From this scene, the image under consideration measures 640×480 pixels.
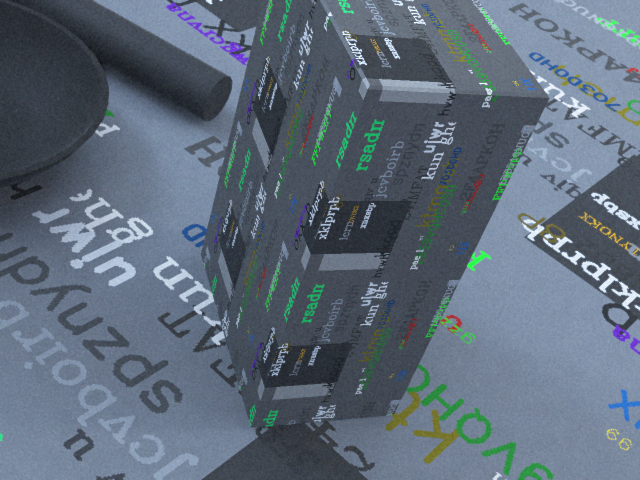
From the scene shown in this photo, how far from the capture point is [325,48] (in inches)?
11.41

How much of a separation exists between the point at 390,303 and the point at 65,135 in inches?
7.15

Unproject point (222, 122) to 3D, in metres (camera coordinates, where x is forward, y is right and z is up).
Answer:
(0.495, -0.049, 0.059)

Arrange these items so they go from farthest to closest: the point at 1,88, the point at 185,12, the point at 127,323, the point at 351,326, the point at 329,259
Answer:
the point at 185,12 → the point at 1,88 → the point at 127,323 → the point at 351,326 → the point at 329,259

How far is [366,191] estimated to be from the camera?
291mm

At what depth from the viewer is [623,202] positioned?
535 mm

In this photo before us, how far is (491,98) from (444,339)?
164mm

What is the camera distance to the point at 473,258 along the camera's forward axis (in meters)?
0.466

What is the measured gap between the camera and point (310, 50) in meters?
0.301

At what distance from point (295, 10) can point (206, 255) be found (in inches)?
5.23

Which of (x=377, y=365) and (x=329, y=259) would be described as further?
(x=377, y=365)

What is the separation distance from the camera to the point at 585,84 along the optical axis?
624 millimetres

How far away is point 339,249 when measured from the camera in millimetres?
305

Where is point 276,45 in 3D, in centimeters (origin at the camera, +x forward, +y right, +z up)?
(32.9, -1.4, 6.5)

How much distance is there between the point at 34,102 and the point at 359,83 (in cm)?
23.7

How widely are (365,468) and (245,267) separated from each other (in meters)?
0.085

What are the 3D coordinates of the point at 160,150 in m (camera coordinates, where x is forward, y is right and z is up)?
(0.466, -0.075, 0.042)

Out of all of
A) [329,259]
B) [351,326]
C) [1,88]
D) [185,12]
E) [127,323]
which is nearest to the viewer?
[329,259]

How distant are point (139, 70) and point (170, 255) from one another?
0.116 metres

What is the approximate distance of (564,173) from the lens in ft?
1.777

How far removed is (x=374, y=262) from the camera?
0.314 meters

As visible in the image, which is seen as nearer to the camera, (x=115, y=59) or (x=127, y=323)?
(x=127, y=323)
